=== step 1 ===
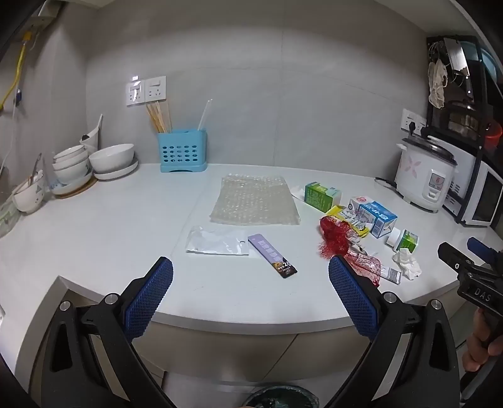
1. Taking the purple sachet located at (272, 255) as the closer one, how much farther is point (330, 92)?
Roughly 23.6 cm
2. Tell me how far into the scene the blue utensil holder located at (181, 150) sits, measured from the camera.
Roughly 56.3 cm
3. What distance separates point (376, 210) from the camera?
Roughly 35.7 cm
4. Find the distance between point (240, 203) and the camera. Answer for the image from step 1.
Roughly 42.6 cm
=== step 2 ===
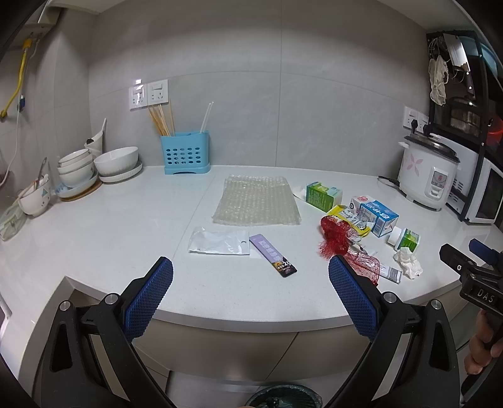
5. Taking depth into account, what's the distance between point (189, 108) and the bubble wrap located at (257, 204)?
Roughly 42.6 cm
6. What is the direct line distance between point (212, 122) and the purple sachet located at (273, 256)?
Roughly 50.0 cm
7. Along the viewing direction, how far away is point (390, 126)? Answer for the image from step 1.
Roughly 56.6 cm
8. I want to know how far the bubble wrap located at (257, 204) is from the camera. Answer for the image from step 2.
Roughly 43.4 cm
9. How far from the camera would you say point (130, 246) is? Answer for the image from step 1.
Roughly 28.7 cm
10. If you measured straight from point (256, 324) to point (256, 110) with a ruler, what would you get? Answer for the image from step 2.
Roughly 59.3 cm
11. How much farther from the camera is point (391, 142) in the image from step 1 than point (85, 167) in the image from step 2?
13.0 cm
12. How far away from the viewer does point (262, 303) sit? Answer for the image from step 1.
Roughly 22.1 cm
